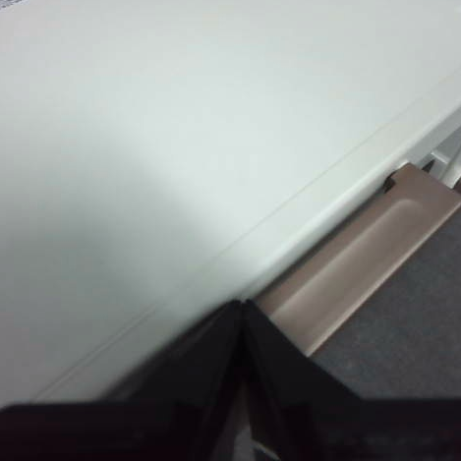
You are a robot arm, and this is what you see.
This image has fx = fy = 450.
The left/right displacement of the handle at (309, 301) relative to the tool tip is 2.1 cm to the right.
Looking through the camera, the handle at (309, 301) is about 14.8 cm away.
